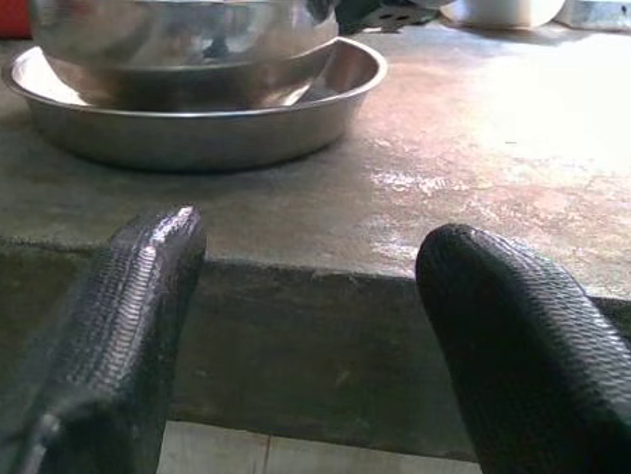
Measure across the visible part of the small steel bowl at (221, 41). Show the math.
Physical size ≈ 11.9 cm
Endpoints: (37, 41), (328, 41)
Apparent size = 328 − 37 = 291 px
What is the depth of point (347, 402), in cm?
19.3
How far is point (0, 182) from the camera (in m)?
0.225
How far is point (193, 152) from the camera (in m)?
0.223
